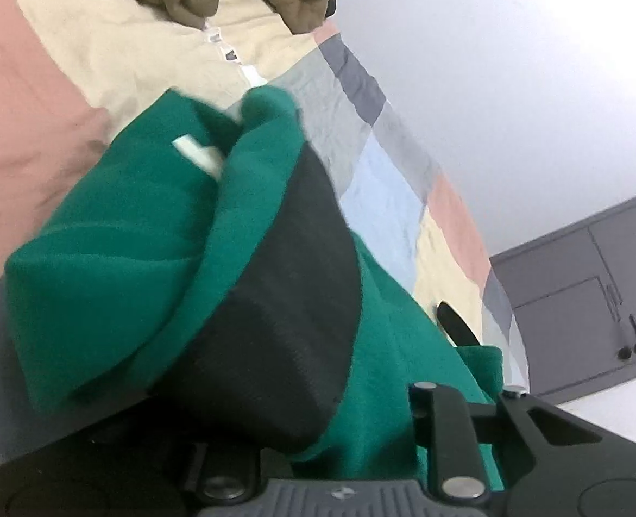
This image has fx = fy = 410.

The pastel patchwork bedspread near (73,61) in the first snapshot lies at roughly 9.8 inches from the camera.
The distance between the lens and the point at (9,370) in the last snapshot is 5.9 inches.
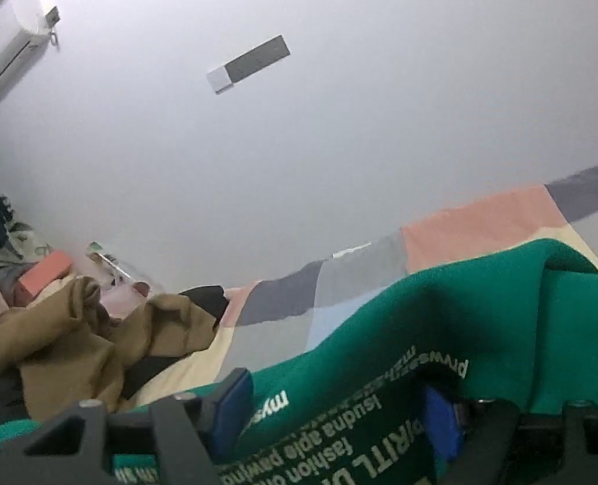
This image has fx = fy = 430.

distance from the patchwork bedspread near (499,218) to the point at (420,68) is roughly 45.8 inches
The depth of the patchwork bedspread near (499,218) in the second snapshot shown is 23.0 inches.
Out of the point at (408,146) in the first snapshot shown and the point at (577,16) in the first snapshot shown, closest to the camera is the point at (408,146) in the first snapshot shown.
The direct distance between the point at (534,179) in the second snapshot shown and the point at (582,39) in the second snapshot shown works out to 26.0 inches.
